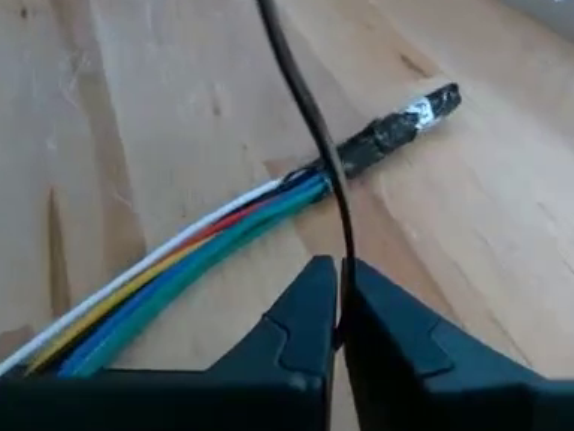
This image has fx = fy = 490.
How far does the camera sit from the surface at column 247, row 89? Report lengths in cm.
19.5 cm.
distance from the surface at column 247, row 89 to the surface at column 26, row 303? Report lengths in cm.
11.1 cm.
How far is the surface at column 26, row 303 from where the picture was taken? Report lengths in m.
0.135 m.
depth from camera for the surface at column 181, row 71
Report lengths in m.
0.204 m.
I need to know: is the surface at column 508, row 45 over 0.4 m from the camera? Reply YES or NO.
NO.
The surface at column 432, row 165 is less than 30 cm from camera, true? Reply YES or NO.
YES.
